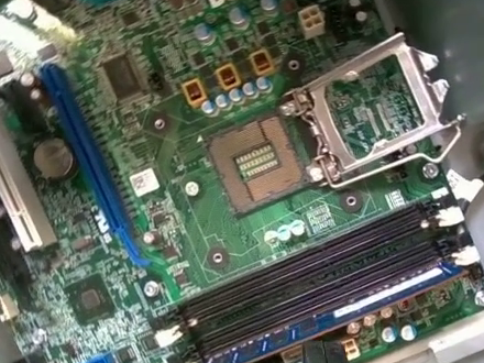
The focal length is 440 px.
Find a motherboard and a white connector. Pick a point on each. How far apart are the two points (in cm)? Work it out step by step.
Motherboard: at (178, 211), depth ≈ 22.5 cm
White connector: at (310, 15), depth ≈ 20.7 cm
Difference in the image plane ≈ 11.5 cm
Depth difference = 22.5 − 20.7 = 1.8 cm
Total distance = √(difference in the image plane² + depth difference²) = √(11.5² + 1.8²) = 11.6 cm
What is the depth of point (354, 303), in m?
0.21
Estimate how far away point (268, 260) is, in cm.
22.6
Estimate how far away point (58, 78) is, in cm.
21.2
